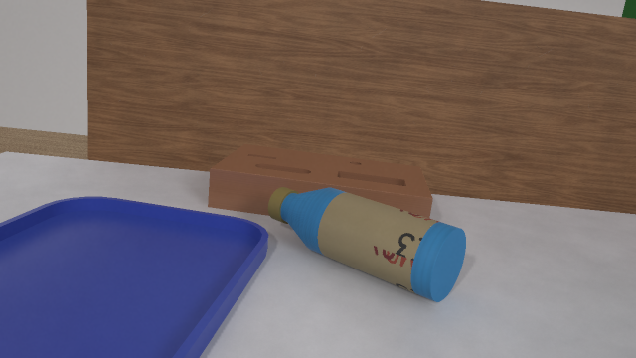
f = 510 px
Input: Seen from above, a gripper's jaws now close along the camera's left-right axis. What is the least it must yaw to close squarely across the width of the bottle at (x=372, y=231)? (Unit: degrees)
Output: 53
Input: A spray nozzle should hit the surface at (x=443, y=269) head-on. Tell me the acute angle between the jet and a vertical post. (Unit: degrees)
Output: 90
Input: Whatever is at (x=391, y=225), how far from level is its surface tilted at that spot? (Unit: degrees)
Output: 39
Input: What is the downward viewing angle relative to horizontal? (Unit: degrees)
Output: 15
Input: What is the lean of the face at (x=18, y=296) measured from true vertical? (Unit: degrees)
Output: 90
